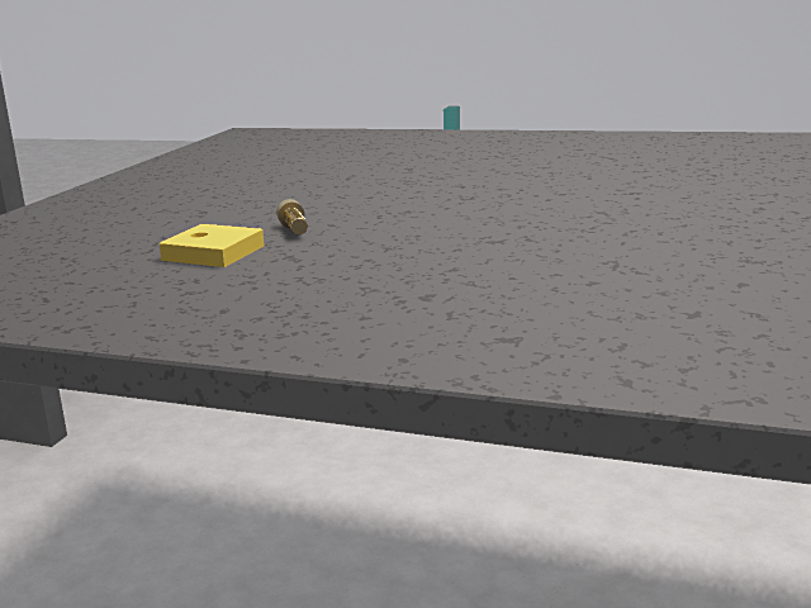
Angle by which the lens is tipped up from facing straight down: 70 deg
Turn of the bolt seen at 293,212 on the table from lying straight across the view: 74 deg
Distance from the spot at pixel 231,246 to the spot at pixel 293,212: 93mm
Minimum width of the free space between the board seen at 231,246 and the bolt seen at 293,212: 26mm
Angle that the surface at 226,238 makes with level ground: 1 deg
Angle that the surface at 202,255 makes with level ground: 90 deg
